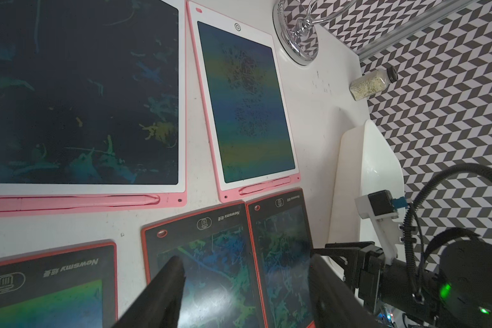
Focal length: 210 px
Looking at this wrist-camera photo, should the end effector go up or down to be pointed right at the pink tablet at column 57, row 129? Up.
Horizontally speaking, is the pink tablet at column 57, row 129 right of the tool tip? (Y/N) N.
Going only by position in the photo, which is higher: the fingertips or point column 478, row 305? The fingertips.
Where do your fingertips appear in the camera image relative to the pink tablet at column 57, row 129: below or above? Below.
